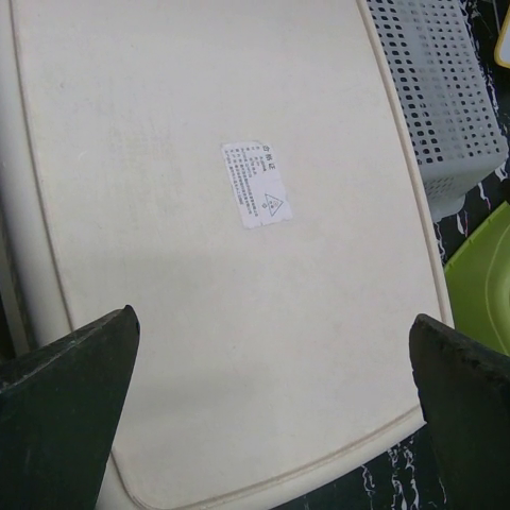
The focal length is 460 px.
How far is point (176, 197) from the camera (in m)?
0.23
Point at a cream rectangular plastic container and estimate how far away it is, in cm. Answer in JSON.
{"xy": [153, 128], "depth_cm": 22.8}
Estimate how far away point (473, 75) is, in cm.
50.9
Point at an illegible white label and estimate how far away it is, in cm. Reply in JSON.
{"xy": [258, 200], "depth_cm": 24.9}
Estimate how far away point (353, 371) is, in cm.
25.6
